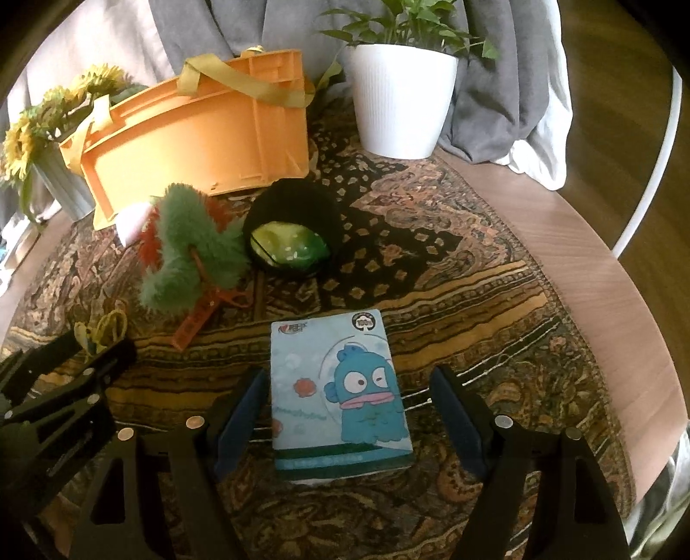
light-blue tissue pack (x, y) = (337, 388)
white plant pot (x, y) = (401, 104)
